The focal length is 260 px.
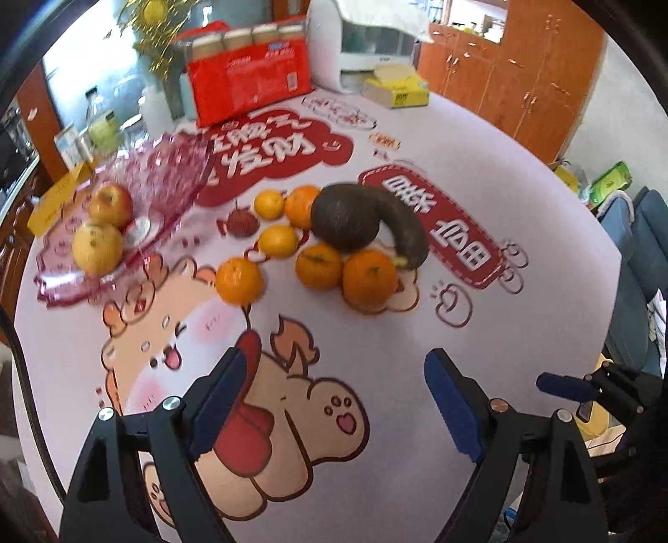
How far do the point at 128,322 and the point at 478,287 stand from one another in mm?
355

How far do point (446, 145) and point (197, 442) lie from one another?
502 millimetres

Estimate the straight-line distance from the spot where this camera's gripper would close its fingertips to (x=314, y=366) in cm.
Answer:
6.6

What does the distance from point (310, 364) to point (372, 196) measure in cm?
17.2

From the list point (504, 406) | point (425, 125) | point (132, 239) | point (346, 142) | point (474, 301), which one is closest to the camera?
point (504, 406)

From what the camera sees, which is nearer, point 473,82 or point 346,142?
point 346,142

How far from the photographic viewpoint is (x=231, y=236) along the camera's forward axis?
252mm

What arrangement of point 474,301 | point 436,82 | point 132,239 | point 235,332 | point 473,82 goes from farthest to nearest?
point 436,82 → point 473,82 → point 132,239 → point 474,301 → point 235,332

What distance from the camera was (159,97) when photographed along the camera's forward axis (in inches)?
12.82

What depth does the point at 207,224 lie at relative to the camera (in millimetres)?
260

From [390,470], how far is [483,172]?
17.08 inches

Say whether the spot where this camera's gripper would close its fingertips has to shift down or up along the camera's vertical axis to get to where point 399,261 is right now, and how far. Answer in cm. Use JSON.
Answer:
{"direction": "up", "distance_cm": 5.4}

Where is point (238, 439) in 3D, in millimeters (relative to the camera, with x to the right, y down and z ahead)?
(-69, 115, 155)

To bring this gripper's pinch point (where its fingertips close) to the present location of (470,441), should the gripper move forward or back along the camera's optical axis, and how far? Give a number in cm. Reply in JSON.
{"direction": "back", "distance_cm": 6.9}

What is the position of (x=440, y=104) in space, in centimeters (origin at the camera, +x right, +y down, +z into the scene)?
(29.0, -48.1, 52.2)

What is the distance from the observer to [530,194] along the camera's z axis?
0.34 m

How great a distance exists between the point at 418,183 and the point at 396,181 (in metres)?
0.03

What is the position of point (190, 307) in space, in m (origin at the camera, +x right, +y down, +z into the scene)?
(-0.130, 0.022, 0.208)

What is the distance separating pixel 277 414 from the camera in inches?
6.61

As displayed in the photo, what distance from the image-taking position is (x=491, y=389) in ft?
0.58

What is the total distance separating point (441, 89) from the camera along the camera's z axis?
5.036 feet

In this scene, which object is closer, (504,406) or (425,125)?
(504,406)

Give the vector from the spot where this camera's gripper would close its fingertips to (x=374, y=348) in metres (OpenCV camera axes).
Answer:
(0.034, 0.016, 0.067)

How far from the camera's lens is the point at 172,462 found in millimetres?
45

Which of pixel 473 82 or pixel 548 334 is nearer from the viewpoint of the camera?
pixel 548 334

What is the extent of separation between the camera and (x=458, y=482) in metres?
0.14

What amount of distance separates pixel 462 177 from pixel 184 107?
1.927 feet
